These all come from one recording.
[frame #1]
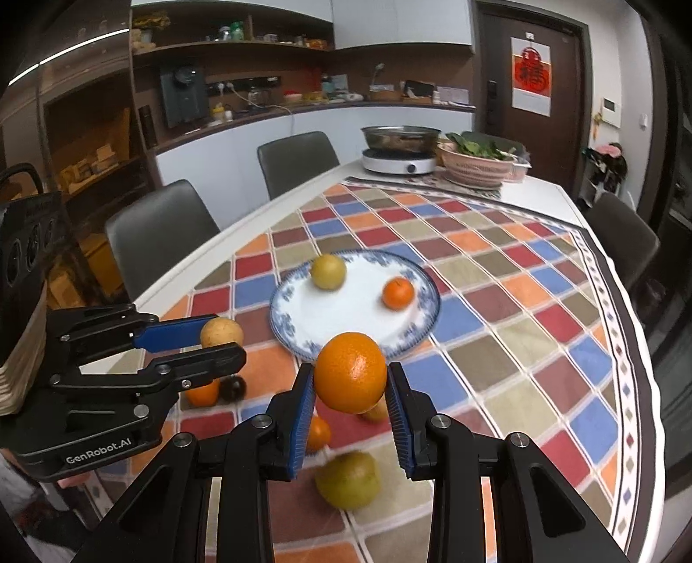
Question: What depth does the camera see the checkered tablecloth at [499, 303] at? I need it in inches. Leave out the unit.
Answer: 13

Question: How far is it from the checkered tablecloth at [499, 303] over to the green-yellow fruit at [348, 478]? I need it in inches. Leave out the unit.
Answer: 12

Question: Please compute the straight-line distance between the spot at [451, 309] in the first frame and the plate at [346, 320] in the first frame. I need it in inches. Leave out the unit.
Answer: 5

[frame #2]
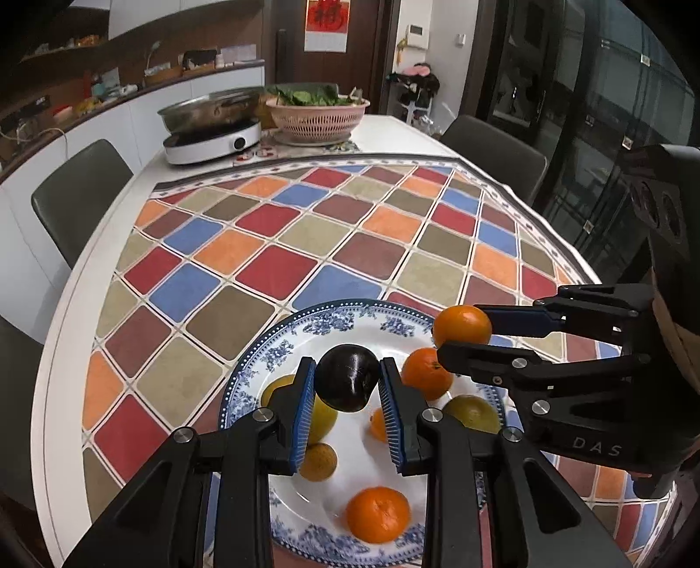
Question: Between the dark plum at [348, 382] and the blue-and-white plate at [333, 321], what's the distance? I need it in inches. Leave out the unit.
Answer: 5

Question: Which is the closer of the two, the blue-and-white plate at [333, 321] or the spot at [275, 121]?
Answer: blue-and-white plate at [333, 321]

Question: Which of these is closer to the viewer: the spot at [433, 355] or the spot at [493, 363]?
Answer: spot at [493, 363]

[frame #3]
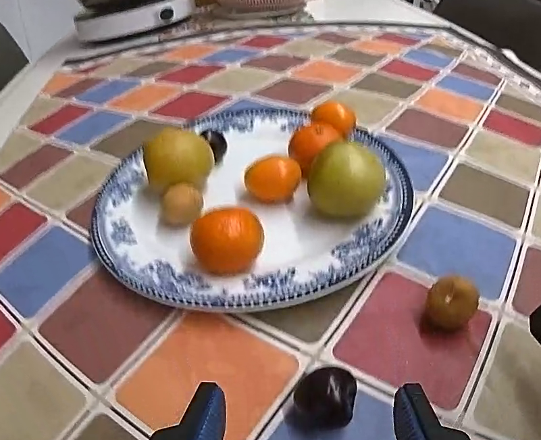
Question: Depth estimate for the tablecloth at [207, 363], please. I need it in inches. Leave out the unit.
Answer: 8

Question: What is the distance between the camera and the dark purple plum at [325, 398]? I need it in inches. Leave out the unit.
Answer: 6

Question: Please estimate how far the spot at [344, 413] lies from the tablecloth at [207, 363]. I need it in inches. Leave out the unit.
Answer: 3

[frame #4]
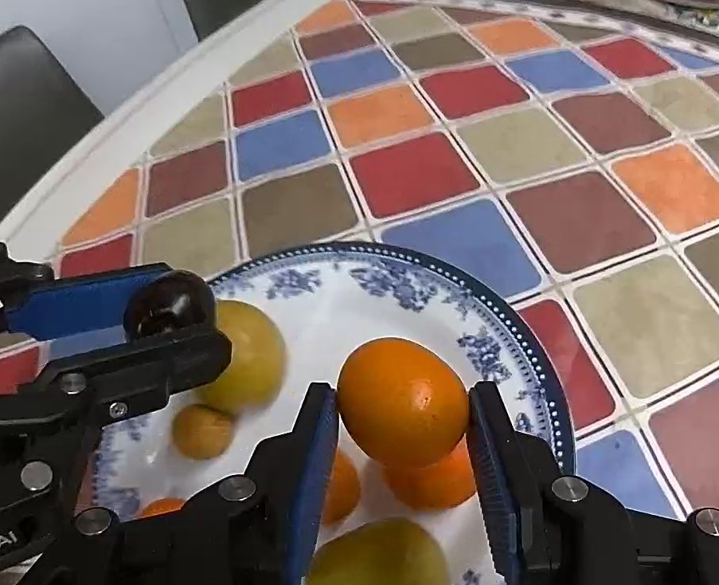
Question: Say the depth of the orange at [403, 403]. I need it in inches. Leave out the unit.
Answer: 4

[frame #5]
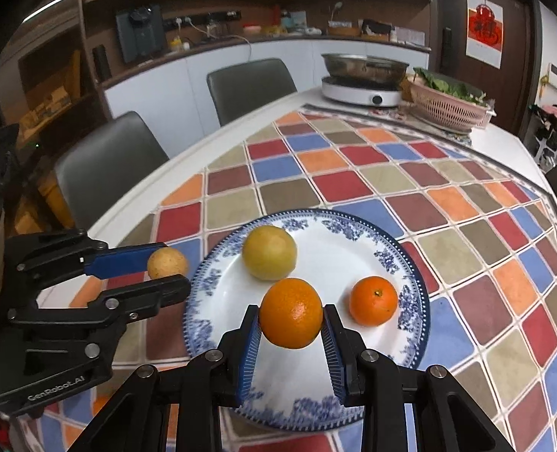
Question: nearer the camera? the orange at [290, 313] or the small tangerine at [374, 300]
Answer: orange

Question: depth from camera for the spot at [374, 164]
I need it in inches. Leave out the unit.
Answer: 14

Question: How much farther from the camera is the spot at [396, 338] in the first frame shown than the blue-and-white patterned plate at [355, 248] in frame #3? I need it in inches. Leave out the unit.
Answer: 2

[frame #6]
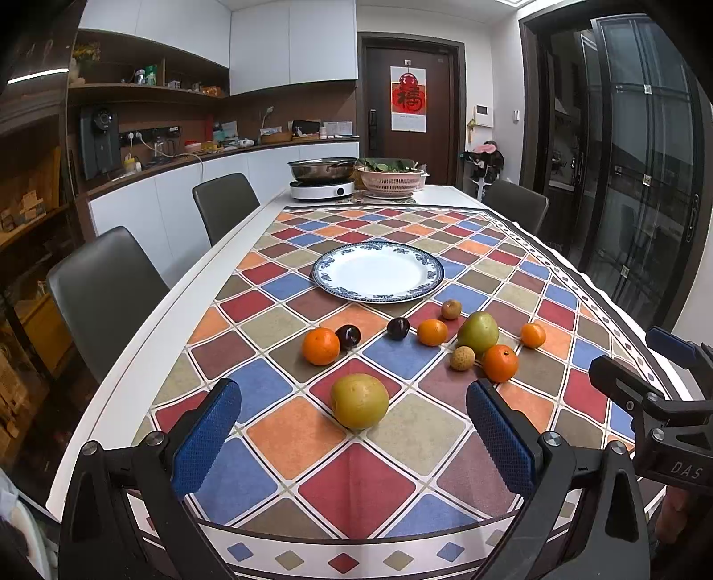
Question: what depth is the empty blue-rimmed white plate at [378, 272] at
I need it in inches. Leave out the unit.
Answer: 18

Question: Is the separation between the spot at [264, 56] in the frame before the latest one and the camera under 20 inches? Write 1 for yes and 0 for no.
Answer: 0

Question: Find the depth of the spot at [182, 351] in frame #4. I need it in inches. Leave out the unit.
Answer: 5

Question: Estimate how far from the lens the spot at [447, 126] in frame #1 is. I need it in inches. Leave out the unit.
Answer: 62

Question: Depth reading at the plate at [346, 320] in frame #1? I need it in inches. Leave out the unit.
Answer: 13

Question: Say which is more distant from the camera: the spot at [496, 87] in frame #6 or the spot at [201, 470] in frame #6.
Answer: spot at [496, 87] in frame #6

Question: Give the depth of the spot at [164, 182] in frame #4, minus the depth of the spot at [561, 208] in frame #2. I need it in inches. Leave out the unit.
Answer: -26

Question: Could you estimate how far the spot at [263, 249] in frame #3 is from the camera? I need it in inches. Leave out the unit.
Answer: 10

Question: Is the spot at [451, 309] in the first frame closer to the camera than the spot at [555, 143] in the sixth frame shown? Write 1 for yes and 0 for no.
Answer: 1

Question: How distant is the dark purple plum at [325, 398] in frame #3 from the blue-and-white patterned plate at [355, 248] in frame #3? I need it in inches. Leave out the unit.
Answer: 4

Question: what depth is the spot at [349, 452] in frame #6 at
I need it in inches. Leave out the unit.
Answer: 8

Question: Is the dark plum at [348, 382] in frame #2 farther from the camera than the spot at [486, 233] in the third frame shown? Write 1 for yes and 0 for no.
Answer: 0

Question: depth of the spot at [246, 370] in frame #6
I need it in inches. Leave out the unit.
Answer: 11

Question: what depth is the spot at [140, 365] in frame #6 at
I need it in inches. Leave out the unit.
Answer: 11

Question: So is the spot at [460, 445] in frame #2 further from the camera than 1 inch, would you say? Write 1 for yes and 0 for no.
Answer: 1

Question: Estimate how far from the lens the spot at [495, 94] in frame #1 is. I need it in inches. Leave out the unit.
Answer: 61

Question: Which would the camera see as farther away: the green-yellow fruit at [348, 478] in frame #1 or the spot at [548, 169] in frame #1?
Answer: spot at [548, 169] in frame #1

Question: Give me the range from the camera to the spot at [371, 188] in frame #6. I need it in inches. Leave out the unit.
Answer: 36

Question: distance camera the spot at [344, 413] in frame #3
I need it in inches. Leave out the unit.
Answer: 6

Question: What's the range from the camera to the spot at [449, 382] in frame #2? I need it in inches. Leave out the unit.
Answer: 7

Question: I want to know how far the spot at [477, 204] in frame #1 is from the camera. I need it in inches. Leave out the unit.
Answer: 24

